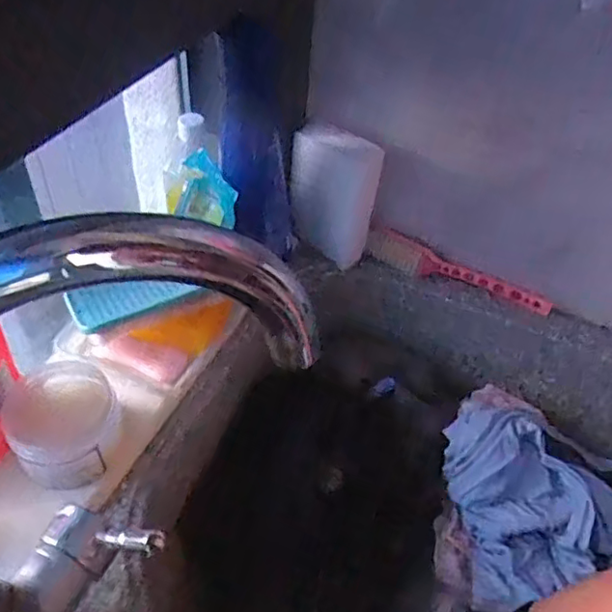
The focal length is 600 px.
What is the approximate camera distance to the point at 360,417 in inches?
26.09

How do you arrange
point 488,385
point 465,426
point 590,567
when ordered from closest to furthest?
point 590,567, point 465,426, point 488,385

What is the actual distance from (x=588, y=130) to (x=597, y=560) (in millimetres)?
399

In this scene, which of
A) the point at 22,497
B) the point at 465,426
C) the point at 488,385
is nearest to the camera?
the point at 22,497

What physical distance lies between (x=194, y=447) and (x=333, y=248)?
26.4 centimetres

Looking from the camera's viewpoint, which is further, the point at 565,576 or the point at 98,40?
the point at 98,40

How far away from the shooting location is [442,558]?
601 millimetres

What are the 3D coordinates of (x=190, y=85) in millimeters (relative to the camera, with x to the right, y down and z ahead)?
(-119, -228, 619)

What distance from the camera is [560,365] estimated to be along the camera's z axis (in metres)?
0.67

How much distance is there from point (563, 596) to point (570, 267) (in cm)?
32.5

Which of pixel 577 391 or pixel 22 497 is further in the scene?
pixel 577 391

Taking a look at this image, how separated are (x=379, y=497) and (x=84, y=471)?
1.006ft

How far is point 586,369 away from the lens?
25.88 inches

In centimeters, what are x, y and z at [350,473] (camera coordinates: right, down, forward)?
(4.7, 17.6, 63.7)

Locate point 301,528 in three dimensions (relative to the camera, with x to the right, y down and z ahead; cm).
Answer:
(-0.5, 22.5, 61.3)

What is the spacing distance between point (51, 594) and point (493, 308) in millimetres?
501

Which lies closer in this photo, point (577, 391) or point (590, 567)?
point (590, 567)

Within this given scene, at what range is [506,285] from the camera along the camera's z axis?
2.183ft

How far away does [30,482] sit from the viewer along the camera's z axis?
1.546 feet

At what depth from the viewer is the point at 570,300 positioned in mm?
649

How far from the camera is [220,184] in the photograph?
0.59 m

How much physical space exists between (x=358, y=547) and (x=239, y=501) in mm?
128

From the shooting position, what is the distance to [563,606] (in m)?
0.42
